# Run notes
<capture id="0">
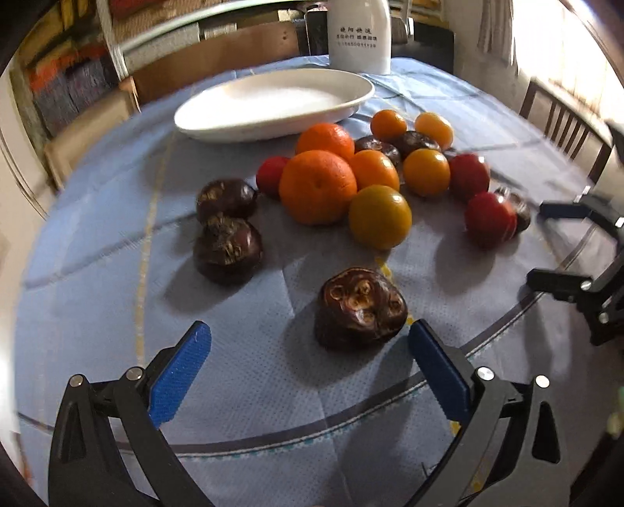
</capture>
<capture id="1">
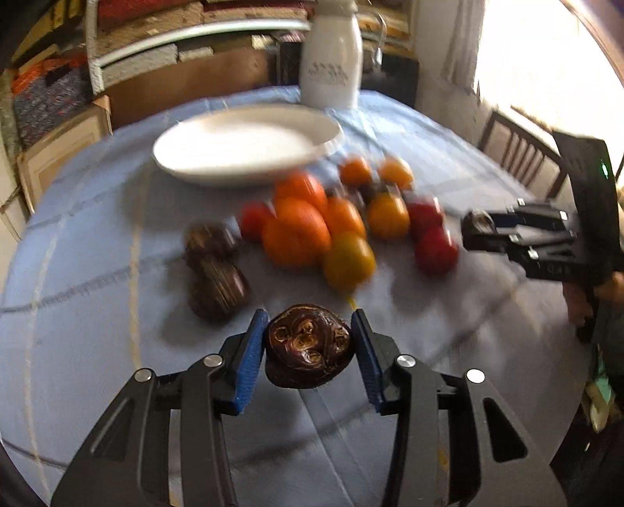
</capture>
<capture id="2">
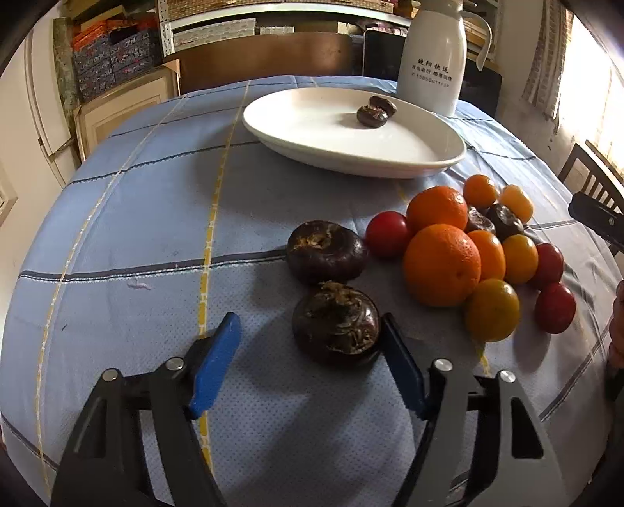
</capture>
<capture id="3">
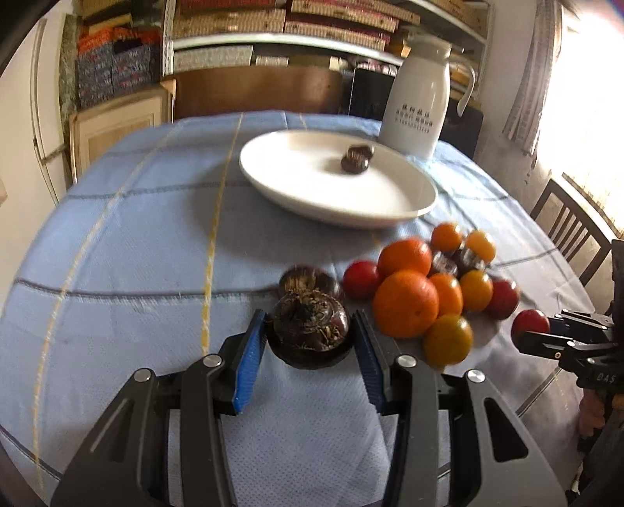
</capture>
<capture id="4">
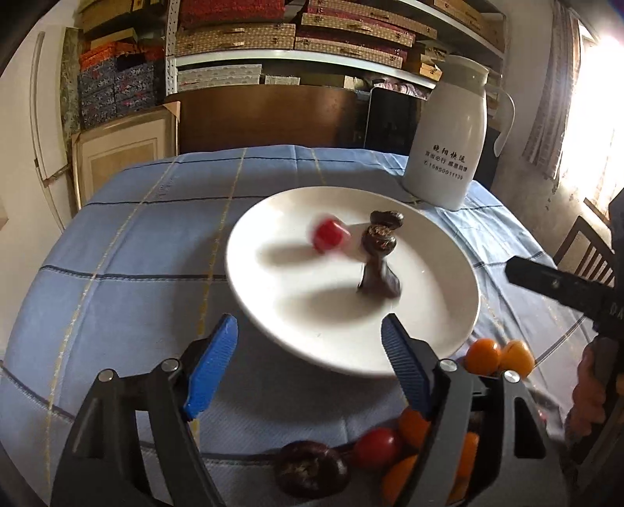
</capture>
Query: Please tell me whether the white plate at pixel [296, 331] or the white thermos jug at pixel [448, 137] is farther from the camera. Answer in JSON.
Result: {"result": "white thermos jug"}
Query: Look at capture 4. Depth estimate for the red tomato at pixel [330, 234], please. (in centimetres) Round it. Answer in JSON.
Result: {"result_cm": 23}
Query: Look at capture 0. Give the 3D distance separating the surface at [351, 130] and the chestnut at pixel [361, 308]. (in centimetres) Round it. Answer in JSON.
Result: {"result_cm": 21}
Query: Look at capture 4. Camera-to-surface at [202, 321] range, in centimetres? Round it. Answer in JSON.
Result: {"result_cm": 19}
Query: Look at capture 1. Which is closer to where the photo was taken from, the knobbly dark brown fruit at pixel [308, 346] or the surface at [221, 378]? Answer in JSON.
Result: {"result": "surface at [221, 378]"}
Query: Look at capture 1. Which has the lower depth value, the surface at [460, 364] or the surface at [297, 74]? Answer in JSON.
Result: {"result": "surface at [460, 364]"}
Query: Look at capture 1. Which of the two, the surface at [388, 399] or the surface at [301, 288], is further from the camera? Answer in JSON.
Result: {"result": "surface at [301, 288]"}
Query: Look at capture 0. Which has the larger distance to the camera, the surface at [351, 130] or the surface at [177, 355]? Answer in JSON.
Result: {"result": "surface at [351, 130]"}
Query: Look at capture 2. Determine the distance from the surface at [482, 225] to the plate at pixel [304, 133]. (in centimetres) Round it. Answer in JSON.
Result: {"result_cm": 21}
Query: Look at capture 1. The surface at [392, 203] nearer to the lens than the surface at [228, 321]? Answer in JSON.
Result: {"result": false}
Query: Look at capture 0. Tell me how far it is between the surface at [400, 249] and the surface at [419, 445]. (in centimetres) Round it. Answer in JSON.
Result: {"result_cm": 11}
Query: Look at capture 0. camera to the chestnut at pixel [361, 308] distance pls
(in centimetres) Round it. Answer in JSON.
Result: {"result_cm": 10}
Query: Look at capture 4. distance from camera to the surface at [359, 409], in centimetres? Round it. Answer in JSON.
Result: {"result_cm": 15}
